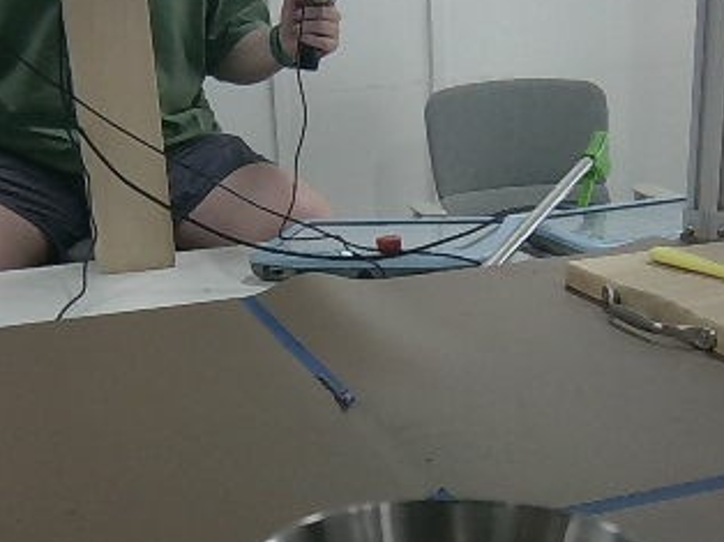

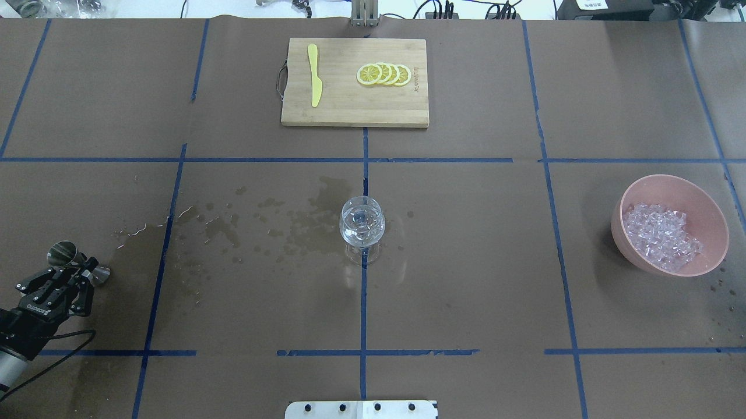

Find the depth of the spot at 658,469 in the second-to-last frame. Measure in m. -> 0.451
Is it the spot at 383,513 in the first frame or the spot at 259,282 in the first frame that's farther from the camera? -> spot at 259,282 in the first frame
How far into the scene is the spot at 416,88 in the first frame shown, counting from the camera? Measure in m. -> 2.819
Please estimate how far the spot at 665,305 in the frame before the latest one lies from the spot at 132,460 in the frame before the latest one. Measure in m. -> 0.336
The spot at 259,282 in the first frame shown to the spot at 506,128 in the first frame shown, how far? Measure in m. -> 1.395
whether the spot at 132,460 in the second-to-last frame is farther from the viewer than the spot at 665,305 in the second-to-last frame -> No
